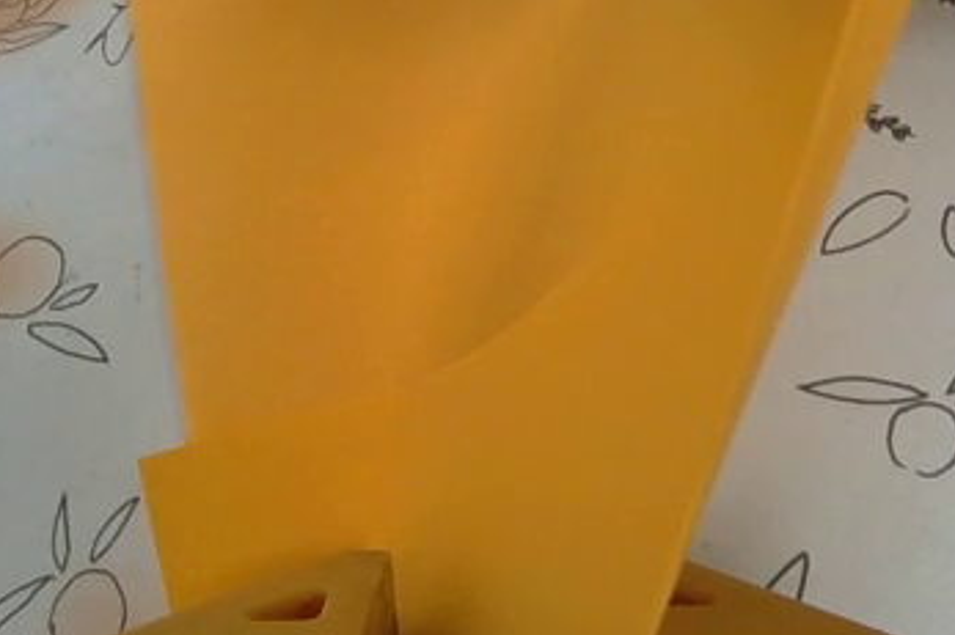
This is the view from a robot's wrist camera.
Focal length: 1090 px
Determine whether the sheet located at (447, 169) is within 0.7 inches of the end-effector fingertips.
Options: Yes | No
No
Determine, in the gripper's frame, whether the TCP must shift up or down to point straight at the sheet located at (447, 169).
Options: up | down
up
